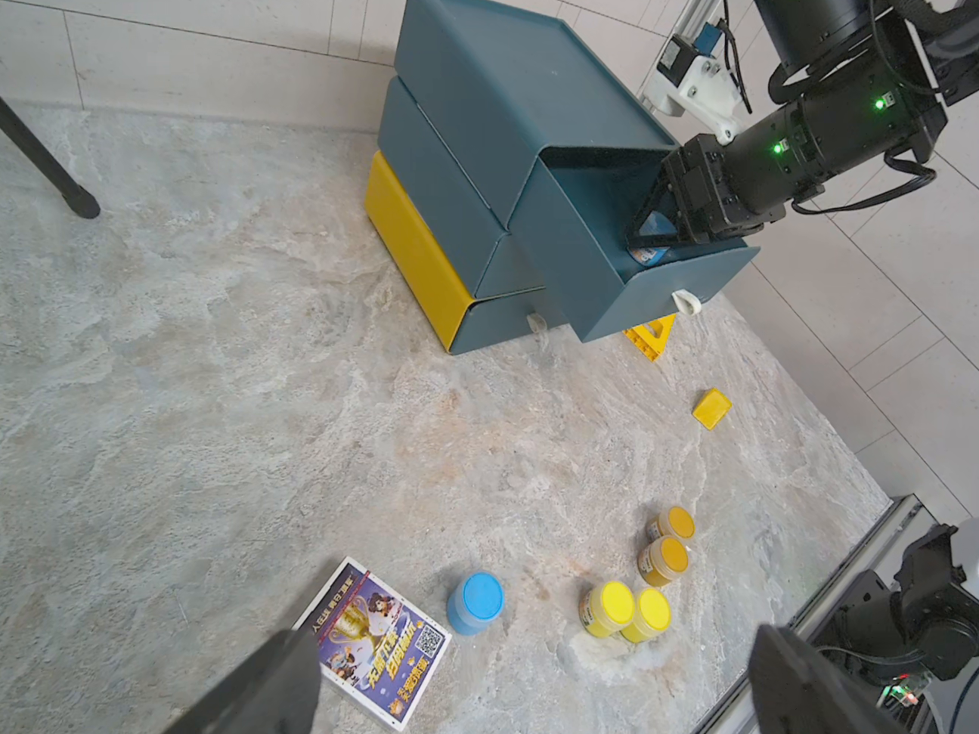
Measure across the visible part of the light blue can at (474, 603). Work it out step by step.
True size: about 4.1 cm
Edge pixels: (452, 626), (498, 581)
Size in pixels = sqrt((498 - 452)^2 + (626 - 581)^2) = 64 px
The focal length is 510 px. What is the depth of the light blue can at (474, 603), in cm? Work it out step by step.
Depth = focal length * true size / size in pixels = 510 * 4.1 / 64 = 32.7 cm
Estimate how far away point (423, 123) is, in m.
0.433
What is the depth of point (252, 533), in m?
0.328
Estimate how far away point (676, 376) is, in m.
0.613
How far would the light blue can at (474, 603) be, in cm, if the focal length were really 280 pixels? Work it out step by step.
Depth = focal length * true size / size in pixels = 280 * 4.1 / 64 = 17.9 cm
